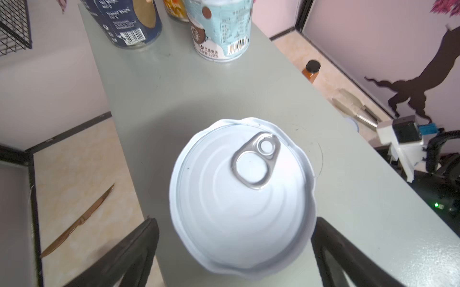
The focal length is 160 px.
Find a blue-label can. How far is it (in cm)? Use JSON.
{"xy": [221, 32], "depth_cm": 16.9}
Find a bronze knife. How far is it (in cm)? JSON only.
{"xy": [79, 221], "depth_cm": 44.4}
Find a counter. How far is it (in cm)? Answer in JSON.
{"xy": [174, 99], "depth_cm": 17.9}
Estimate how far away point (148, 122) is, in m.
0.167
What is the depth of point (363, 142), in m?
0.158
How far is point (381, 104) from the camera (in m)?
0.638
